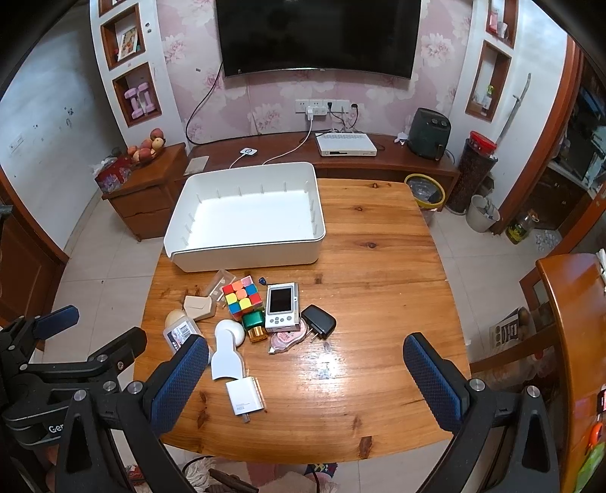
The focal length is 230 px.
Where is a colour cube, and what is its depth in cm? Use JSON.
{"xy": [242, 296], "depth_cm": 36.5}
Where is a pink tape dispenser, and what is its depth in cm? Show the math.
Position in the image: (285, 338)
Opposite edges: (269, 348), (308, 328)
Size in the image = √((308 − 269)² + (348 − 328)²) = 44 px
Physical size ≈ 7.1 cm
Depth = focal length × physical size / size in the image = 230 × 7.1 / 44 = 37.1 cm
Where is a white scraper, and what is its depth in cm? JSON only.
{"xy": [227, 353], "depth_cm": 33.5}
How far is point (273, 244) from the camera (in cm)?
38.4
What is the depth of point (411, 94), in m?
1.064
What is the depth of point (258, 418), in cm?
30.8
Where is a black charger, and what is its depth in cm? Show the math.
Position in the image: (319, 321)
Opposite edges: (304, 309), (331, 333)
Size in the image = √((331 − 304)² + (333 − 309)²) = 36 px
Physical size ≈ 6.0 cm
Depth = focal length × physical size / size in the image = 230 × 6.0 / 36 = 38.3 cm
